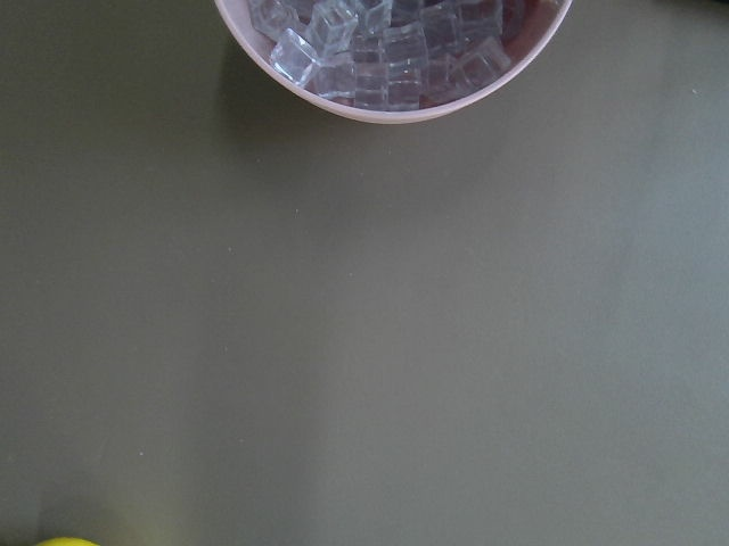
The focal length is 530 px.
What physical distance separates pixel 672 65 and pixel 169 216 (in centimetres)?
36.7

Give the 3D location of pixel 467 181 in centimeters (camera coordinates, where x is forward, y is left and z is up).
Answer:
(36.8, -7.1, 6.3)

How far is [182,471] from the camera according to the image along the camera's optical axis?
373mm

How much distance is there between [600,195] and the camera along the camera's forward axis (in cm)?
36.8

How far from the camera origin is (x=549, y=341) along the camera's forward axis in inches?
14.53

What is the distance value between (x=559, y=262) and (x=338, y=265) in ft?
0.507

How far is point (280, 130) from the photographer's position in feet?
1.213

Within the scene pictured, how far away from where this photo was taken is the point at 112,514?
0.375 metres

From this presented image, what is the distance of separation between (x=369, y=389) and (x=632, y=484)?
0.196m

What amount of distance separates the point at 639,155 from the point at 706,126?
0.051m

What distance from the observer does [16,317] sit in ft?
1.232

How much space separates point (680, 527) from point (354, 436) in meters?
0.238

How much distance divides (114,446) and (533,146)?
0.364 metres

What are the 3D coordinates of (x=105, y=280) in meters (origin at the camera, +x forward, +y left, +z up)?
(0.374, 0.185, -0.006)

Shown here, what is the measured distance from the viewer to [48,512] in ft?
1.234

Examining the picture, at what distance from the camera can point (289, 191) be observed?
0.370 metres

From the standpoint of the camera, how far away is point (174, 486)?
0.374 m

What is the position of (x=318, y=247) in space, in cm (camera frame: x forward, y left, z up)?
(37.0, 3.3, 1.7)
